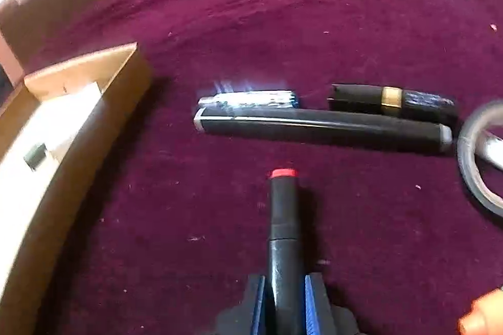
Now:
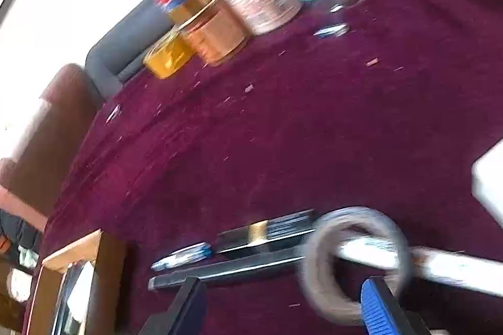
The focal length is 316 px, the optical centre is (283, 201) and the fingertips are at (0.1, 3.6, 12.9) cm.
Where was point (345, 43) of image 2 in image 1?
[464, 2]
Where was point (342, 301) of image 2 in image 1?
[492, 194]
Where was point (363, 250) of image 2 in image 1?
out of view
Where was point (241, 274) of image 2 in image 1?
[359, 131]
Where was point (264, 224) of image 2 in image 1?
[398, 91]
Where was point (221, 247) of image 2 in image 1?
[333, 97]
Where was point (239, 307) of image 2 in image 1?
[335, 172]
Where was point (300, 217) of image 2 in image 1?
[442, 99]
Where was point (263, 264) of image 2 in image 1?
[397, 129]
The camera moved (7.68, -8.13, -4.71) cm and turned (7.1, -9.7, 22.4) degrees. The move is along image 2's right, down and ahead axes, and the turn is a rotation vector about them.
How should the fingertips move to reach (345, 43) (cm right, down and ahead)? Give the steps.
Match in image 1: (464, 2)
Lens distortion: too large to triangulate
Depth ≈ 28.3 cm
Right of the camera ≈ 6.2 cm
Down from the camera ≈ -15.8 cm
Offset = (right, down, depth) − fingertips = (6.2, -15.8, 28.3) − (0.1, 3.6, 12.9) = (6.1, -19.4, 15.4) cm
Between the fingers? no
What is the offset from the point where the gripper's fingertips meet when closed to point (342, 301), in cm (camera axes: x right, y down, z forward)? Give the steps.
Match in image 1: (492, 194)
Lens distortion: too large to triangulate
Depth ≈ 15.6 cm
Right of the camera ≈ 3.1 cm
Down from the camera ≈ 5.2 cm
Offset = (right, down, depth) − fingertips = (3.1, 5.2, 15.6) − (0.1, 3.6, 12.9) = (3.0, 1.6, 2.7) cm
Between the fingers? no
